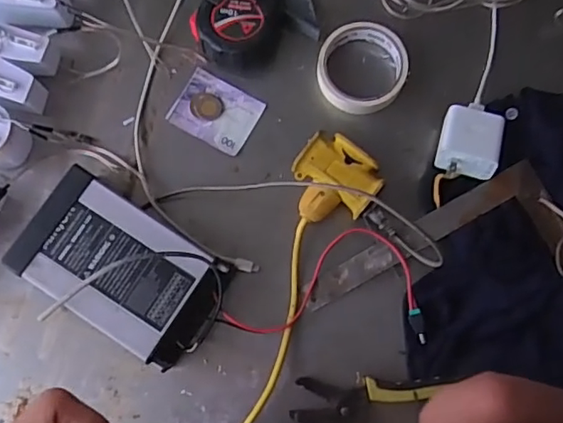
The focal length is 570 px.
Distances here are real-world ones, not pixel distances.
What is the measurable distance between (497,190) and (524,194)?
2.5cm

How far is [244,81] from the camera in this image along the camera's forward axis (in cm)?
60.3

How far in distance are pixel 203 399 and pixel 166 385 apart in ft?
0.12

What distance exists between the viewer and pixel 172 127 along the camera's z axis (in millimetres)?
590

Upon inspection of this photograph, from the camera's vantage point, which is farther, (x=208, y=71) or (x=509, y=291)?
(x=208, y=71)

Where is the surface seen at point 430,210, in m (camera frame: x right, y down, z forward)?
(0.147, -0.001, 0.557)

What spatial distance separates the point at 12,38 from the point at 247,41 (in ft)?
0.75

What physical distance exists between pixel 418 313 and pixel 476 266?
0.233 feet

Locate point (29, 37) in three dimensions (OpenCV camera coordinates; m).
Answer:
(-0.247, -0.171, 0.559)

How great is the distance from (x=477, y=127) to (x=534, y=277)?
15.1cm

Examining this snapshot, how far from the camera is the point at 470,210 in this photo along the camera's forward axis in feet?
1.79

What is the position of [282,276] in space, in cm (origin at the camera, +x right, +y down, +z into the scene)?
(0.1, 6.3, 55.0)

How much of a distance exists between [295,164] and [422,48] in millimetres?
210

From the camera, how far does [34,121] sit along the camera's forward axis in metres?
0.56

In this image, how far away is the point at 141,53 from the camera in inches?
23.66

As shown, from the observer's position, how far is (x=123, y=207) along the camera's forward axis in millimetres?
530

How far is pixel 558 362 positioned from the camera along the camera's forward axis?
0.50 metres

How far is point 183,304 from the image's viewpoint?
51.0 cm

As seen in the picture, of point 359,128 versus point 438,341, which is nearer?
point 438,341

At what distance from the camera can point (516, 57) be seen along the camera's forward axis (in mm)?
607

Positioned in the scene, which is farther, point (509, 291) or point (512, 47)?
point (512, 47)
